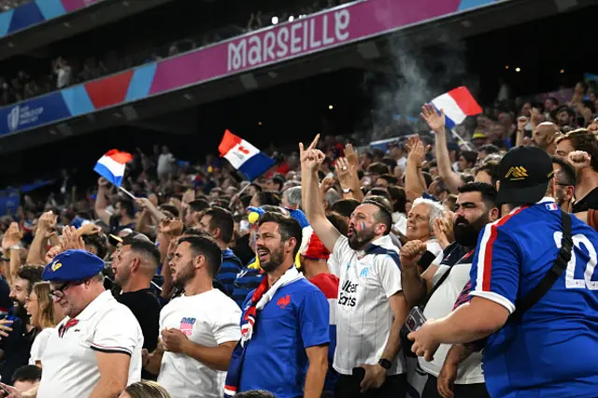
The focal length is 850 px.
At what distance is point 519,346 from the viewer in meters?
2.94

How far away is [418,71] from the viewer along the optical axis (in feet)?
54.2

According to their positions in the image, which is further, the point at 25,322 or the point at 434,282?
the point at 25,322

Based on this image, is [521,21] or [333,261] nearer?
[333,261]

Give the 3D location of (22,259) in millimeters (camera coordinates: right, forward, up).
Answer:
(-2889, 8867, -631)

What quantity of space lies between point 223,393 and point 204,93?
16.9 m

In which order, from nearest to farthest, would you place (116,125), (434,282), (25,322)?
(434,282) < (25,322) < (116,125)

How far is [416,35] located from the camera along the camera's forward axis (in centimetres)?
1547

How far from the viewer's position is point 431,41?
15.5 metres

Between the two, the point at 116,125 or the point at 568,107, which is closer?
the point at 568,107

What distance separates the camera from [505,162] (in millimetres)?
3113

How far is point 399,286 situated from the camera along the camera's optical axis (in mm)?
4527

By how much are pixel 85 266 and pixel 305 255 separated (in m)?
1.62

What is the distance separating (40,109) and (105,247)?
19.2 m

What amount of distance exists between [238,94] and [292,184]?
1402 centimetres

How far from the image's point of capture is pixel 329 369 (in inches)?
191

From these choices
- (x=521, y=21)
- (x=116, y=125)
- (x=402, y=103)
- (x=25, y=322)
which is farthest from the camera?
(x=116, y=125)

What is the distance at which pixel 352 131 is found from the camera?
20266mm

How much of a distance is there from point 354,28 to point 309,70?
2.29 meters

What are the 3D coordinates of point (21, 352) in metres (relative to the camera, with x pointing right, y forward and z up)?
(-2.04, 6.24, -1.13)

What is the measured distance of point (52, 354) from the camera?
158 inches

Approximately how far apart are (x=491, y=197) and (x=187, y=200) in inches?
307

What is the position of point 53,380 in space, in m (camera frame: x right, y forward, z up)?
(-1.14, 3.94, -0.85)
